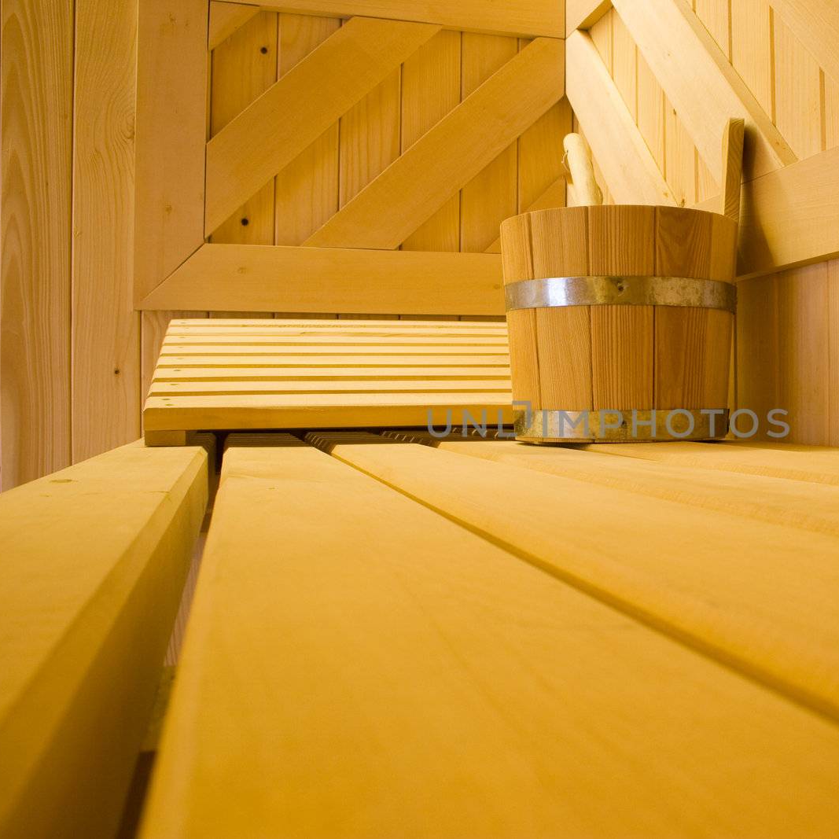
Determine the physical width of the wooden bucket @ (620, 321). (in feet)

I'd put it at 0.8ft.

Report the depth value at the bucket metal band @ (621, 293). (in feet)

I'd estimate 4.4ft.

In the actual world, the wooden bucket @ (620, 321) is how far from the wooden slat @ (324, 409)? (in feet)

Straight line: 1.3ft.

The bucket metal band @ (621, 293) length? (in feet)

0.8ft or so.

